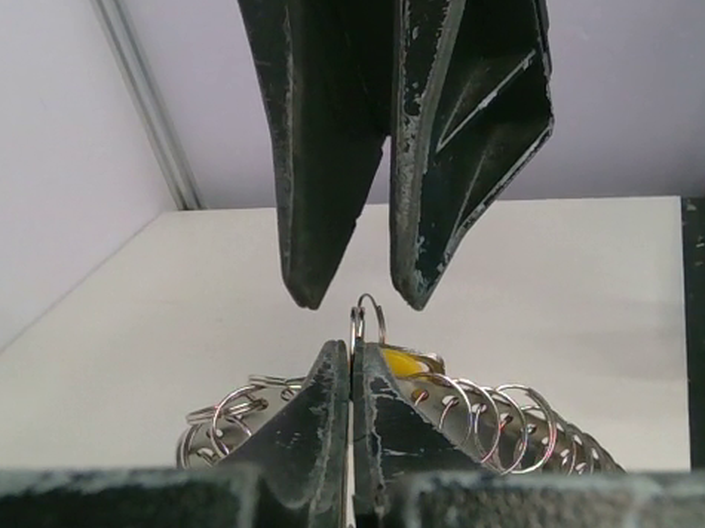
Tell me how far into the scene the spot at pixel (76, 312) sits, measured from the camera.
About 30.1 inches from the camera.

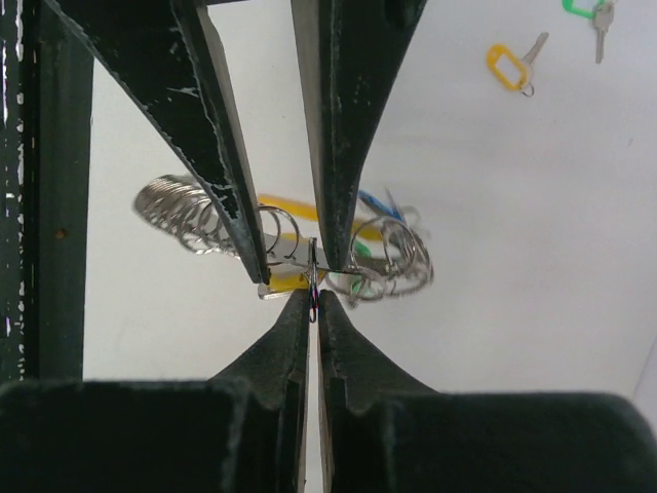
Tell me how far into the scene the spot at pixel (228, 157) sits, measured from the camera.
About 3.8 inches from the camera.

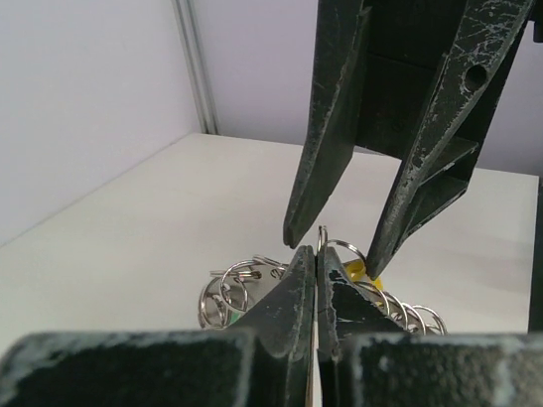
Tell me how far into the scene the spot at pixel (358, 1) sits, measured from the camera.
About 6.2 inches from the camera.

